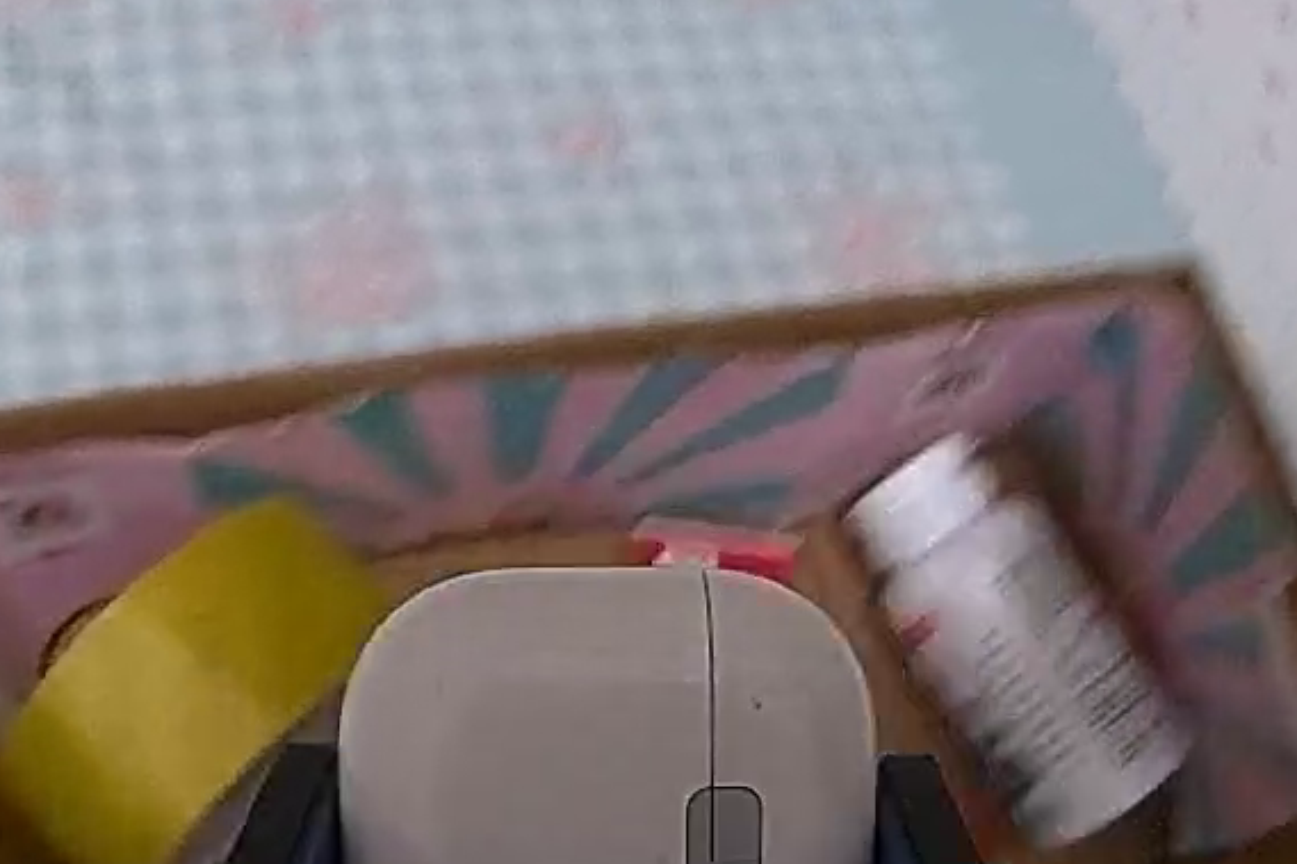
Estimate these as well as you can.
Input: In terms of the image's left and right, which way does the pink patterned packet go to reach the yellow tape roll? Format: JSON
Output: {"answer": "left"}
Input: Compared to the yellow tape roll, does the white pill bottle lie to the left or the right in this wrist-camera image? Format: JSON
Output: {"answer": "right"}
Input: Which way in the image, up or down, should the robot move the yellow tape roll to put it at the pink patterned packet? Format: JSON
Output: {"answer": "up"}
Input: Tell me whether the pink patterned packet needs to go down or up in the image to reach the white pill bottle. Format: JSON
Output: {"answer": "down"}
